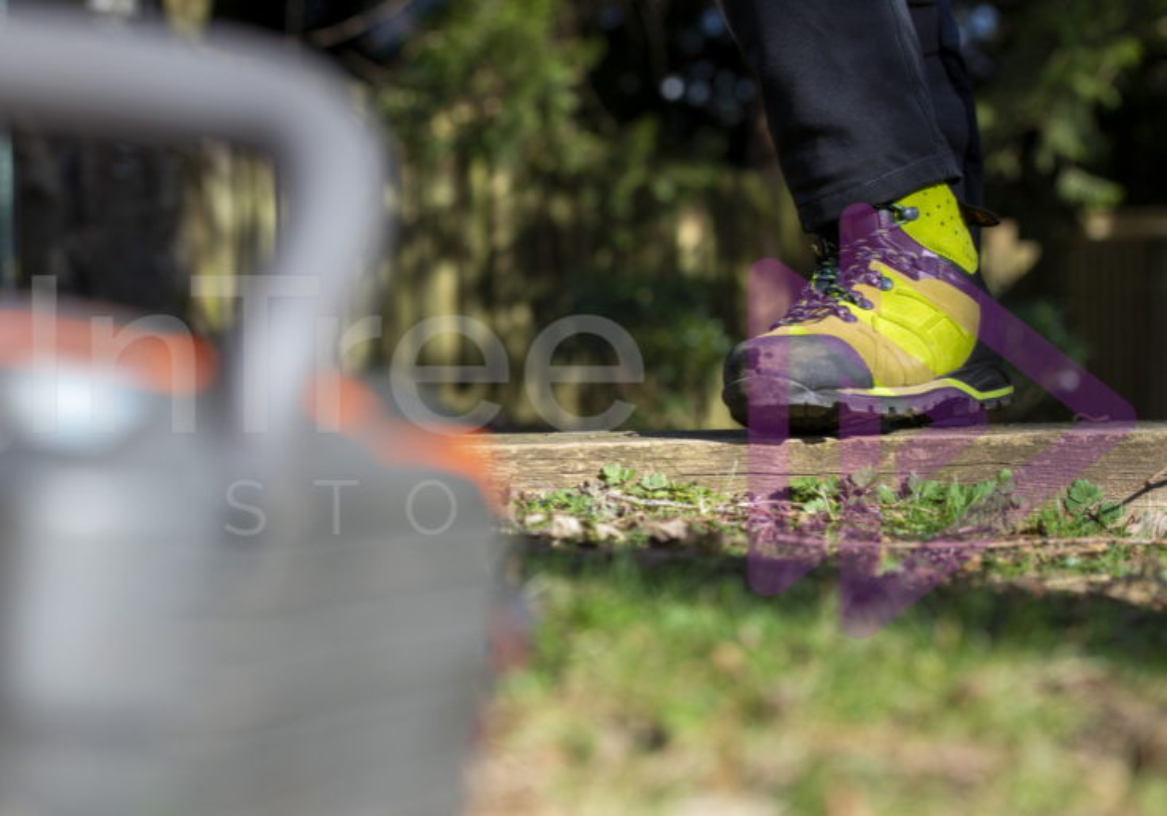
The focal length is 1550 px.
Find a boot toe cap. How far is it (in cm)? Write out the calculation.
Pixel: (798, 361)
Endpoints: (728, 357), (866, 366)
Apparent size = sqrt((866 - 728)**2 + (366 - 357)**2) = 138 px
Physical size ~ 12.9 cm
Depth = focal length * physical size / apparent size = 1550 * 12.9 / 138 = 144.9 cm
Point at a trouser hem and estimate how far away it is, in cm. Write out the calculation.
Pixel: (878, 191)
Endpoints: (800, 218), (951, 164)
Apparent size = sqrt((951 - 800)**2 + (218 - 164)**2) = 160 px
Physical size ~ 15.3 cm
Depth = focal length * physical size / apparent size = 1550 * 15.3 / 160 = 148.2 cm
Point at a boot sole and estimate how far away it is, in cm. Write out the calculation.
Pixel: (865, 401)
Endpoints: (728, 404), (1011, 395)
Apparent size = sqrt((1011 - 728)**2 + (404 - 395)**2) = 283 px
Physical size ~ 26.7 cm
Depth = focal length * physical size / apparent size = 1550 * 26.7 / 283 = 146.2 cm
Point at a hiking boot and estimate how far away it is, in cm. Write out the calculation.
Pixel: (878, 325)
Endpoints: (744, 423), (992, 223)
Apparent size = sqrt((992 - 744)**2 + (423 - 223)**2) = 319 px
Physical size ~ 30.9 cm
Depth = focal length * physical size / apparent size = 1550 * 30.9 / 319 = 150.1 cm
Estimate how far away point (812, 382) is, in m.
1.427
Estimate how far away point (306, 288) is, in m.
0.818
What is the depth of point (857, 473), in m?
1.442
